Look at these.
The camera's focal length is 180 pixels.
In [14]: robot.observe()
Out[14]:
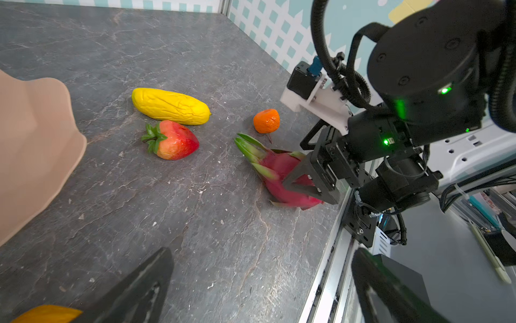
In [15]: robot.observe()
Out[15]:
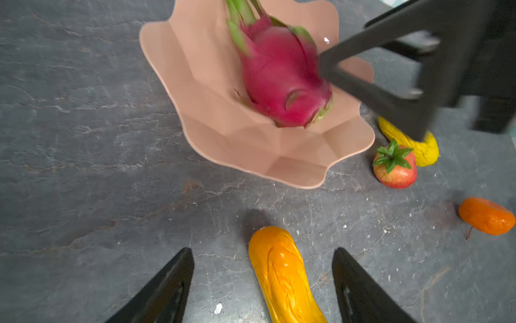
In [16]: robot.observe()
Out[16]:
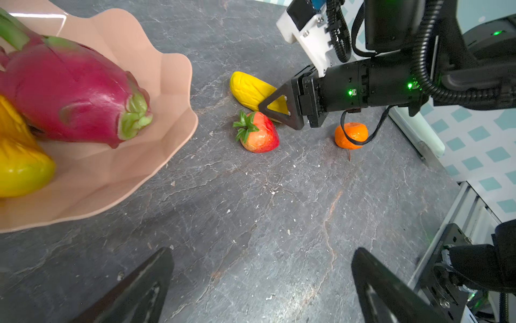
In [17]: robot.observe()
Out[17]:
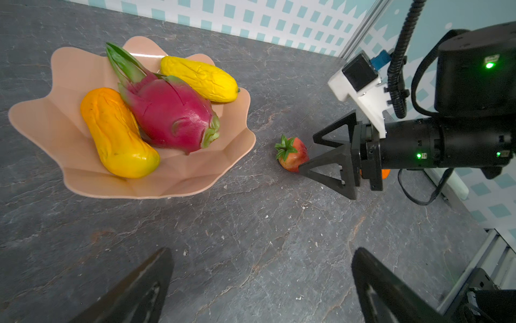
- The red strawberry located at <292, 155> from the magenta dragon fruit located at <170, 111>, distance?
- 18.9 cm
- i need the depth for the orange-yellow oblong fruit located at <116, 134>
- 19.1 cm
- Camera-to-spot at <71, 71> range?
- 21.8 cm
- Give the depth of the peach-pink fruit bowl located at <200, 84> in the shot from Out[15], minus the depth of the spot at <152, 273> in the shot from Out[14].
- 11.8 cm
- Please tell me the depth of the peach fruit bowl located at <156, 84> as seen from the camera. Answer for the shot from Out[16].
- 24.3 cm
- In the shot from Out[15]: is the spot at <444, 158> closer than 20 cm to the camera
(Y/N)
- N
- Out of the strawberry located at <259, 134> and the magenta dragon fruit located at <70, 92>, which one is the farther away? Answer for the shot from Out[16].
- the strawberry
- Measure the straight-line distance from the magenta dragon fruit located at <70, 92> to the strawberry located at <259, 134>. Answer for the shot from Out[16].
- 18.6 cm
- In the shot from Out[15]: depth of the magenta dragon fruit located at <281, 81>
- 17.0 cm
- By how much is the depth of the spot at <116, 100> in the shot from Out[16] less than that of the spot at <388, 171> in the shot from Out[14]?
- 17.9 cm
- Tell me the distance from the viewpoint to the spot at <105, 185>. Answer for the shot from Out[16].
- 17.4 cm
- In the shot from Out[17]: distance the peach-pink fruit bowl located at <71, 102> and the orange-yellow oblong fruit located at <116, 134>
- 8.3 cm
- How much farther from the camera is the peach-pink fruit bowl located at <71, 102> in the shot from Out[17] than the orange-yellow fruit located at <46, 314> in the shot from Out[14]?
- 6.4 cm
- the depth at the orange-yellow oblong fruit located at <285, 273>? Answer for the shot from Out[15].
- 15.9 cm
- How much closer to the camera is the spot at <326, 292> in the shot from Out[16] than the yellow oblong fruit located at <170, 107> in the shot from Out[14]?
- 7.0 cm
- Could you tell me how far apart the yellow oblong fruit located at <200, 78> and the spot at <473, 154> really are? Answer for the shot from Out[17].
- 33.1 cm
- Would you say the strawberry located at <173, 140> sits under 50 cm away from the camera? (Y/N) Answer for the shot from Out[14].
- Y
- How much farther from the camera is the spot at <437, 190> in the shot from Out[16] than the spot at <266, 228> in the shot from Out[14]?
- 14.2 cm
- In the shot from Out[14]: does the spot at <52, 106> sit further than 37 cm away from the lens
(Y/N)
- N
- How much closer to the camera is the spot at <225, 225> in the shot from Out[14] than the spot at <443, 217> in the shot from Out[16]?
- 12.6 cm
